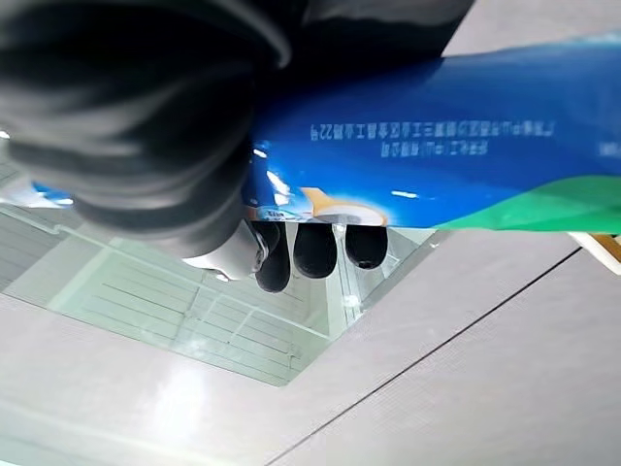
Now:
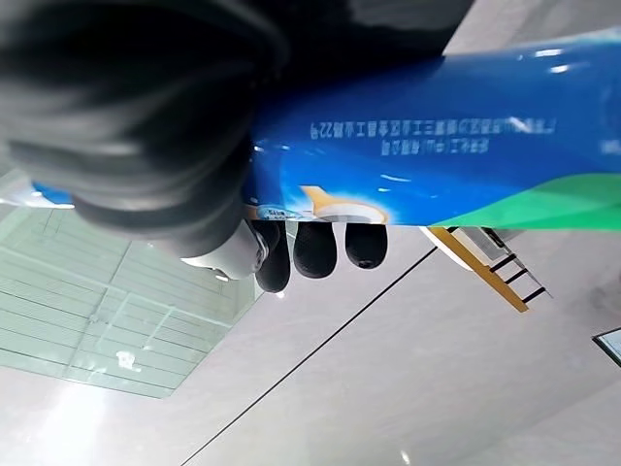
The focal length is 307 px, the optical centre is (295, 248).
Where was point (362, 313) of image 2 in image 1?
[472, 319]
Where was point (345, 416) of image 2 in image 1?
[445, 426]
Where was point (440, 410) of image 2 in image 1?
[553, 429]
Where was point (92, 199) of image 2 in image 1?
on the gripper
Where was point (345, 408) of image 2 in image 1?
[446, 418]
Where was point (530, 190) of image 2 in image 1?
on the gripper
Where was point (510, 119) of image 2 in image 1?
moved
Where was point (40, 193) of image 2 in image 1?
on the gripper
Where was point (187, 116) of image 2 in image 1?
on the gripper
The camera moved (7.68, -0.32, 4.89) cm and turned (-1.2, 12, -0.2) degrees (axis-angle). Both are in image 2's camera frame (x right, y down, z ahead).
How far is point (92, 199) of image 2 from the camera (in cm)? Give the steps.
Match in image 1: it moves with the camera, so can't triangulate
Depth ≈ 6.5 cm
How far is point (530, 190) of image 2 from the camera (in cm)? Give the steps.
Match in image 1: it moves with the camera, so can't triangulate
Depth ≈ 6.8 cm
